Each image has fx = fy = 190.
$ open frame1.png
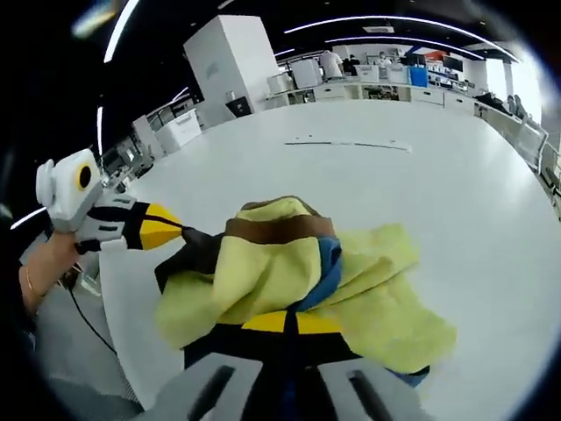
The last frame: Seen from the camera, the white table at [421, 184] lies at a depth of 21.3cm.
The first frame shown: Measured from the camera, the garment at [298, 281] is 12.5cm away.
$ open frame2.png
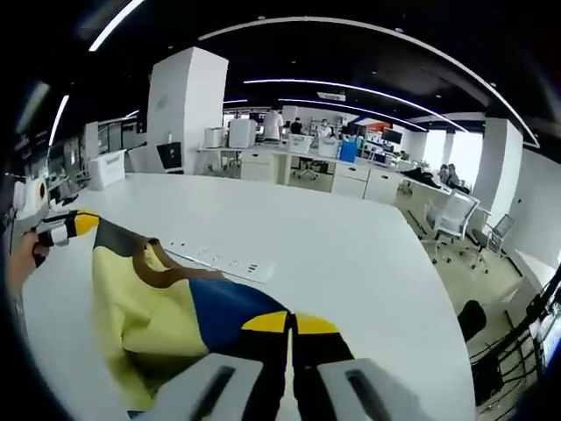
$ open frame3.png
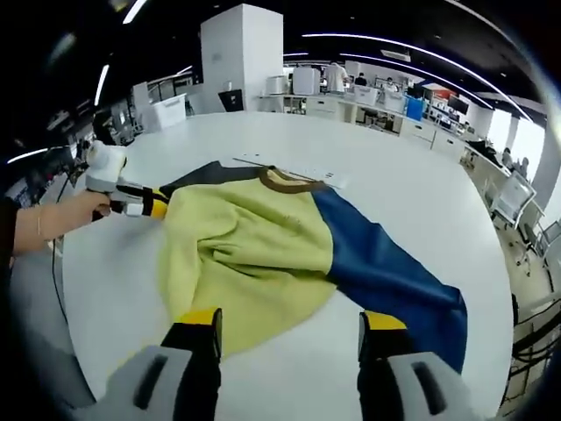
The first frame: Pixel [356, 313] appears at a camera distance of 13.1cm.
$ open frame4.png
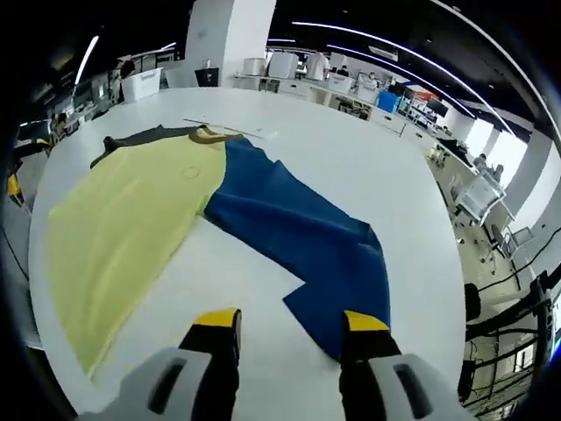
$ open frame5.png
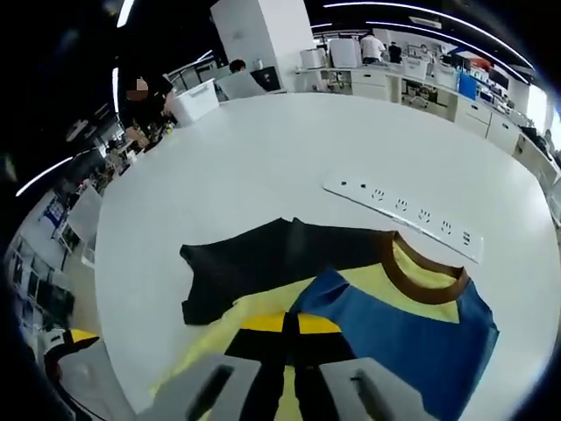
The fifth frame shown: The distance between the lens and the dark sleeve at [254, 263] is 24.1cm.
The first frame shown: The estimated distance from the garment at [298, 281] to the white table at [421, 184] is 22.8cm.
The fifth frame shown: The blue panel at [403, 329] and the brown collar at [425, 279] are 7.0cm apart.
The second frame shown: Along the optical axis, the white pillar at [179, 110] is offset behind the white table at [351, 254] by 147.8cm.
